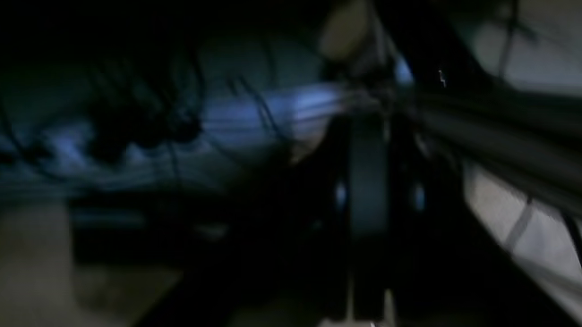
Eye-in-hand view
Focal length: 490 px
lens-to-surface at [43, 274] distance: 58.8 cm
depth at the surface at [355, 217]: 9.4 cm
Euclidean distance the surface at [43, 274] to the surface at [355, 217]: 58.1 cm
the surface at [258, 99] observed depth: 54.5 cm
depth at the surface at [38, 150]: 55.5 cm
